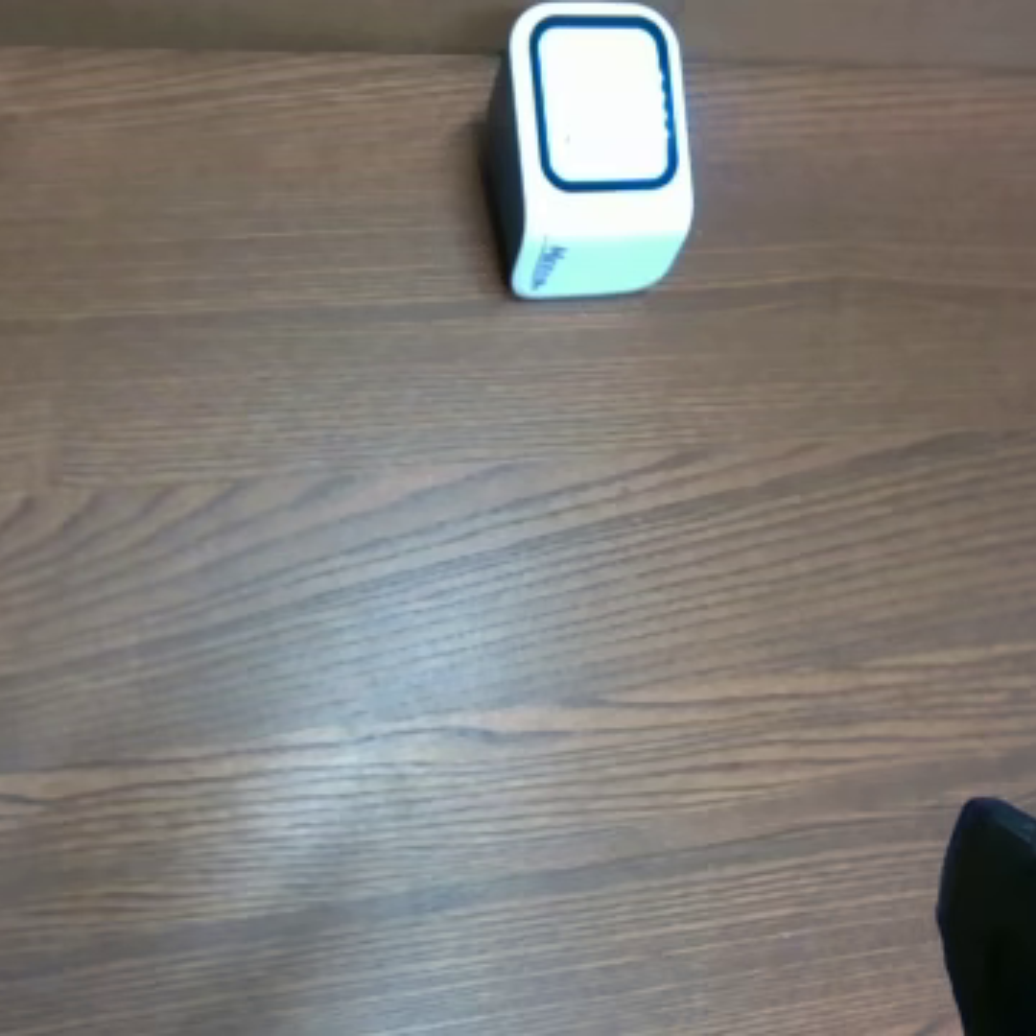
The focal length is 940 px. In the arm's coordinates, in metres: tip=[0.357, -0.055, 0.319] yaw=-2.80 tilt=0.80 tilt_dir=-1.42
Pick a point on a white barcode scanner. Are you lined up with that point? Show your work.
White barcode scanner: at (588, 105)
Spot straight below the gripper: (286, 840)
Offset right in the picture ≈ 0.120 m
Offset up in the picture ≈ 0.337 m
Picture right, in the arm's axes = (cos(yaw), sin(yaw)) = (cos(-2.80), sin(-2.80)) = (-0.942, -0.335)
Picture up, in the arm's axes = (-sin(yaw), cos(yaw)) = (0.335, -0.942)
Move = offset right · picture right + offset up · picture up = 0.120 · (-0.942, -0.335) + 0.337 · (0.335, -0.942) = (0.000, -0.358) m
Target = tip + move = (0.357, -0.055) + (0.000, -0.358) = (0.357, -0.413) m
Distance to move = √(0.000² + (-0.358)²) = 0.358 m
Lined up (within 0.02 m)? 0.358 ≥ 0.02, so no
